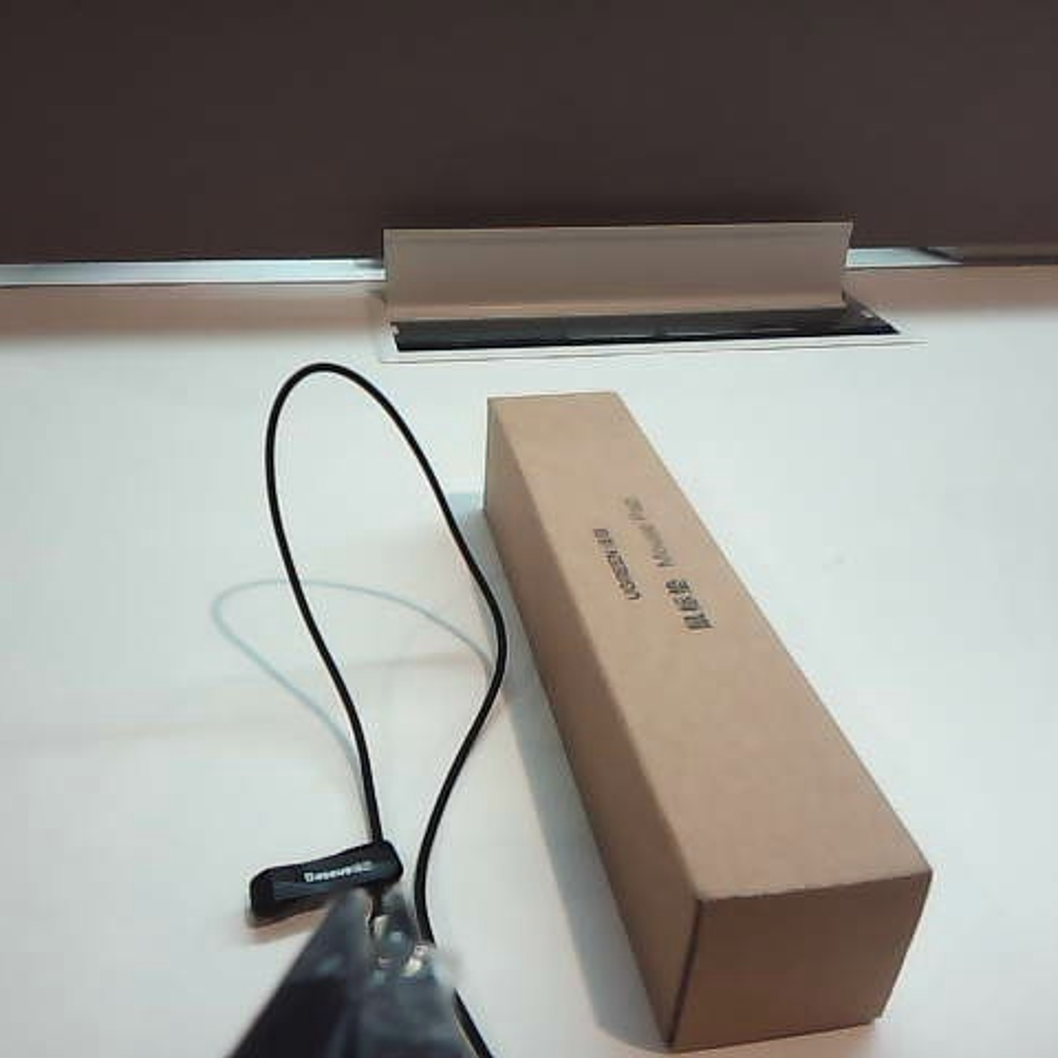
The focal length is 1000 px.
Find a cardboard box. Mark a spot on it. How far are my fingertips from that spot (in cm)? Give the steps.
Where the fingertips would meet: pixel (372, 932), depth ≈ 9.5 cm
Cardboard box: pixel (768, 876), depth ≈ 25.8 cm
Ahead = object depth − fingertip depth = 25.8 − 9.5 = 16.3 cm
Right of the fingertips ≈ 8.6 cm
Down from the fingertips ≈ 5.1 cm
Straight-line distance = √(ahead² + right² + down²) = √(16.3² + 8.6² + 5.1²) = 19.1 cm
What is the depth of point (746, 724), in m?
0.30
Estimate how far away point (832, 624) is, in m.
0.45
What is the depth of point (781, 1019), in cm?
28.4
